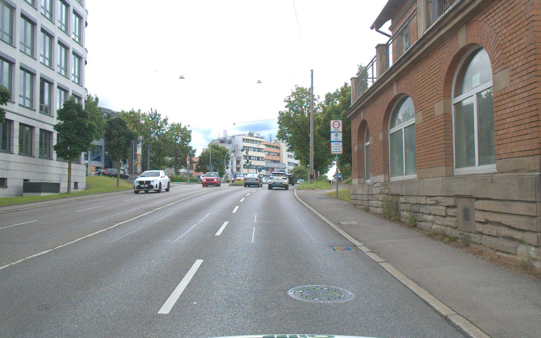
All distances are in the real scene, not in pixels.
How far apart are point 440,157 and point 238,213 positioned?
26.4 feet

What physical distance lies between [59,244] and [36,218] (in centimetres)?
675

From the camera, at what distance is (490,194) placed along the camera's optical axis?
7846 mm

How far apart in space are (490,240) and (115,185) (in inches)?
1585

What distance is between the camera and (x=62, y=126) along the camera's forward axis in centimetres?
3103

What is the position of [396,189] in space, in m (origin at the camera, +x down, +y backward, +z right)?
(0.64, -13.36, 3.57)

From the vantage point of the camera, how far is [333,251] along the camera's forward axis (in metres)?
8.72

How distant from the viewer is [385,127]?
49.3 ft

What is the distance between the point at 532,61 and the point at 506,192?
196 centimetres

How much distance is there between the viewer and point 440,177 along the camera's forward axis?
10.1m

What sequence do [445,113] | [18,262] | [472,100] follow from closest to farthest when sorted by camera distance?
1. [18,262]
2. [472,100]
3. [445,113]

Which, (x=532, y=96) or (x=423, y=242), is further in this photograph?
(x=423, y=242)

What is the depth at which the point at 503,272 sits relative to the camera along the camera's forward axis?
664 centimetres

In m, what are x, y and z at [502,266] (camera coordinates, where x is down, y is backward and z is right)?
(1.47, -7.00, 3.50)

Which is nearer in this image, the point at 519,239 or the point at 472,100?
the point at 519,239

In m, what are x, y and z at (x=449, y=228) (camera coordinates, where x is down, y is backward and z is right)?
(1.25, -9.64, 3.71)

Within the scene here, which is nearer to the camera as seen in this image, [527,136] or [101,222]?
[527,136]

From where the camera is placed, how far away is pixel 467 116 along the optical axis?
927 centimetres

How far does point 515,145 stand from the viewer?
7217 mm

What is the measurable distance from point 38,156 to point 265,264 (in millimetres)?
29546

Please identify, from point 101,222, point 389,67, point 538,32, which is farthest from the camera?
point 389,67

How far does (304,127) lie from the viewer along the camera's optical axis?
5514 centimetres

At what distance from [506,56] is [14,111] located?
97.6 ft
